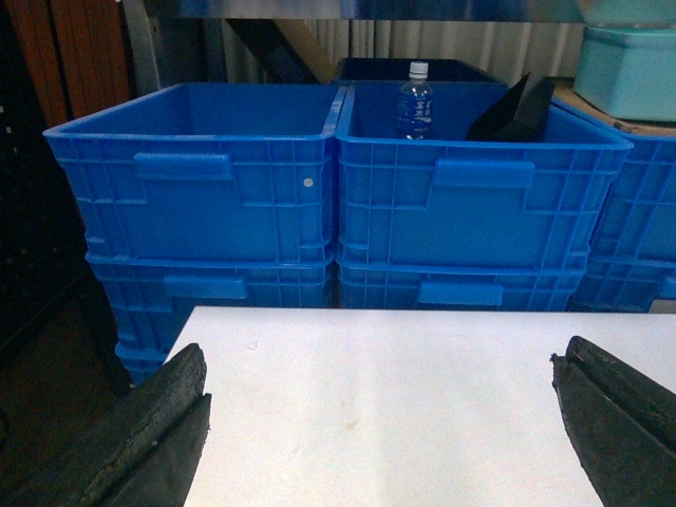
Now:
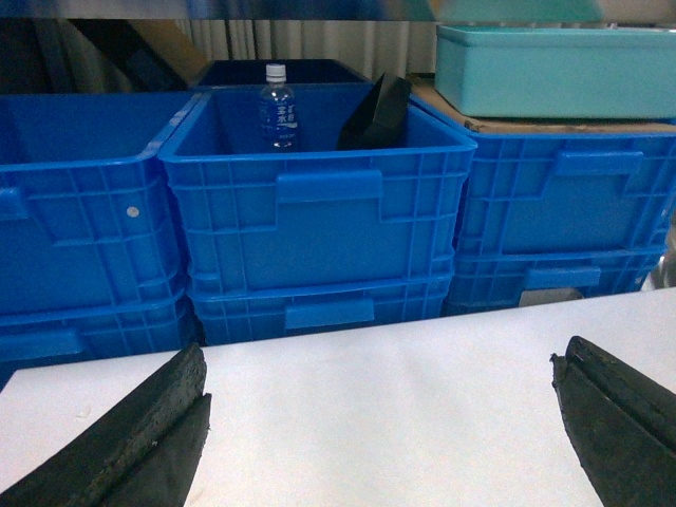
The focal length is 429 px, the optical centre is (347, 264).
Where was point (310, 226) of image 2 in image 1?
[456, 209]
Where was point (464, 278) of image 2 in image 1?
[593, 278]
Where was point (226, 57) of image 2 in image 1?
[347, 55]
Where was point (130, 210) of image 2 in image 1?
[306, 181]
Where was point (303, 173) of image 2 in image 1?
[461, 160]
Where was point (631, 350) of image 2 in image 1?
out of view
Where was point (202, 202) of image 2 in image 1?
[366, 179]
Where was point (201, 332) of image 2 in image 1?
[336, 296]
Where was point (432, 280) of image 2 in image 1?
[564, 274]
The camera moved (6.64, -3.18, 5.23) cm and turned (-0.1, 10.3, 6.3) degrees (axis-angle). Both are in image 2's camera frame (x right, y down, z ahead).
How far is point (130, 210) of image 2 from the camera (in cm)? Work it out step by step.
In image 1: (306, 181)
Lens distortion: small
Corrected for the turn = (306, 181) rotated by (0.1, -10.3, -6.3) degrees = (217, 187)
Parallax in x = 217 − 130 = 87 px
Pixels from centre = 217 − 347 = -130 px
Depth = (focal length × move right − pixels from centre × move ahead) ÷ parallax = (429 × 6.64 − (-130) × 5.23) ÷ 87 = (2848.56 − (-679.9)) ÷ 87 = 3528.46 ÷ 87 = 40.6 cm
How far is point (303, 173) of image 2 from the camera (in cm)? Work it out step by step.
In image 1: (461, 160)
Lens distortion: small
Corrected for the turn = (461, 160) rotated by (0.1, -10.3, -6.3) degrees = (370, 155)
Parallax in x = 370 − 303 = 67 px
Pixels from centre = 370 − 347 = 23 px
Depth = (focal length × move right − pixels from centre × move ahead) ÷ parallax = (429 × 6.64 − 23 × 5.23) ÷ 67 = (2848.56 − 120.29) ÷ 67 = 2728.27 ÷ 67 = 40.7 cm
